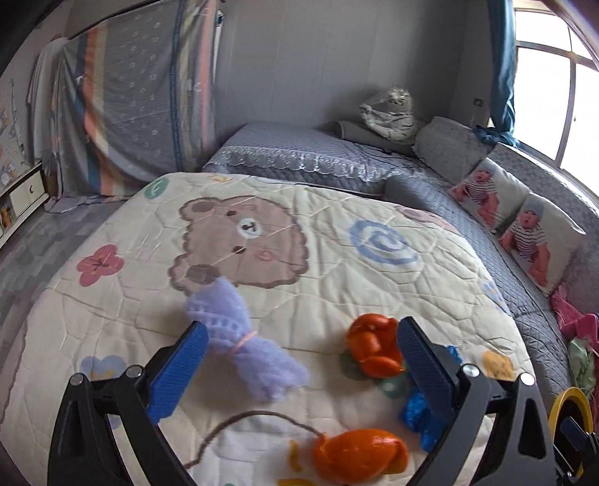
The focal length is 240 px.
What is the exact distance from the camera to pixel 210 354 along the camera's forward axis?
0.18 meters

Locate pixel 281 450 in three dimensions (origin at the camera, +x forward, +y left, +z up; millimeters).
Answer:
(126, 14, -155)

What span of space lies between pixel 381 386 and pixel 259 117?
2168mm

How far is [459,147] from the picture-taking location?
1348mm

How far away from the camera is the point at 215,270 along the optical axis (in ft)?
0.87

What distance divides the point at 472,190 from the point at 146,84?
2185 millimetres

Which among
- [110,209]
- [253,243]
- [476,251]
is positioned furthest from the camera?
[110,209]

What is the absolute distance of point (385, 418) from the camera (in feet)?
0.50

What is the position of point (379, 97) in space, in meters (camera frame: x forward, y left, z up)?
(1.579, -0.648, 1.202)

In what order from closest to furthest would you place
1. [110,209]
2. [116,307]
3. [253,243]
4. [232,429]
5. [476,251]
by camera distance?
[232,429] < [116,307] < [253,243] < [476,251] < [110,209]

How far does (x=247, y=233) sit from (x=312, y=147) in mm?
1128

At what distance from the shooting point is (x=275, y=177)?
1.21m

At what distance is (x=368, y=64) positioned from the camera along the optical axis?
5.282 feet

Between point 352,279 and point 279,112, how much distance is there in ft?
6.60

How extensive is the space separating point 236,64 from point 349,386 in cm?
224.7

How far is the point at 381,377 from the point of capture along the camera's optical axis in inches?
6.98

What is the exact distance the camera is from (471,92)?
144.4 cm

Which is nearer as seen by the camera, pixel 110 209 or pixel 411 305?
pixel 411 305

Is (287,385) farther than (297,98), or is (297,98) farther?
(297,98)

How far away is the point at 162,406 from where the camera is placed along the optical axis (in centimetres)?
5.8

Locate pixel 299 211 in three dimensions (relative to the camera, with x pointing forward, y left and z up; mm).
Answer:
(400, -1, 54)

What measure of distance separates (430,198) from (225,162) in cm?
103.9

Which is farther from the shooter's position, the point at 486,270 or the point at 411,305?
the point at 486,270
